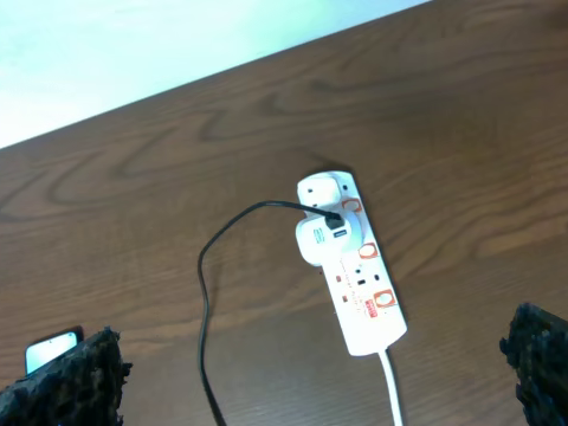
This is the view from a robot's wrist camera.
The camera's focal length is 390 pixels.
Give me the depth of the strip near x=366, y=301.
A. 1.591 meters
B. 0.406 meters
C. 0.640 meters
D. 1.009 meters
B.
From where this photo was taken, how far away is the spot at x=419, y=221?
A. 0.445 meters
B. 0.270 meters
A.
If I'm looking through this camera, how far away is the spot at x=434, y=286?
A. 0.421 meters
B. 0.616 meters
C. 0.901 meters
A.
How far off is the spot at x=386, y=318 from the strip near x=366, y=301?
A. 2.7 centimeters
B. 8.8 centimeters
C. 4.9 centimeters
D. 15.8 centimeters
A.
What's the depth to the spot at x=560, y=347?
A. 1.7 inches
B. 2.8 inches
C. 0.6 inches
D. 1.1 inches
B.
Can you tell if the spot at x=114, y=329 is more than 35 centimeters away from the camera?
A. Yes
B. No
A.
